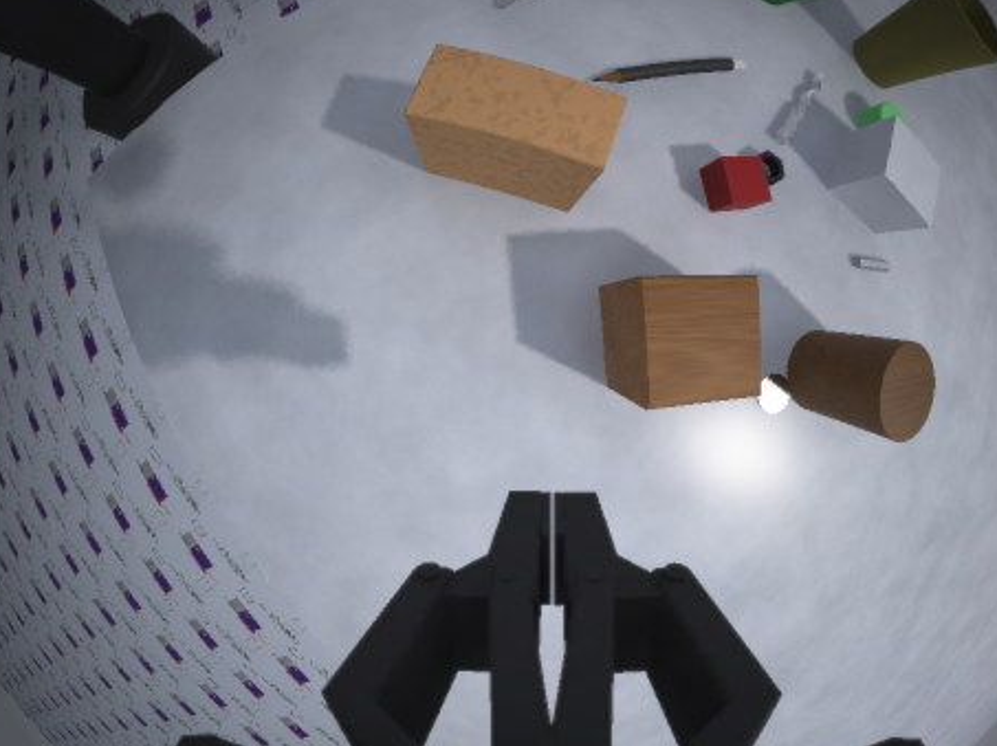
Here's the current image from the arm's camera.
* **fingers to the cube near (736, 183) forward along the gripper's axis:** 11.8 centimetres
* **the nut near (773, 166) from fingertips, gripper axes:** 13.1 centimetres right, then 14.2 centimetres up, then 14.7 centimetres forward
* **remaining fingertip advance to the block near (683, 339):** 6.8 centimetres
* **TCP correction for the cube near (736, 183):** 9.3 centimetres right, then 11.9 centimetres up
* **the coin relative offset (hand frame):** 13.4 centimetres right, then 0.3 centimetres up, then 13.9 centimetres forward
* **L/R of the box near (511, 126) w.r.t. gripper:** left
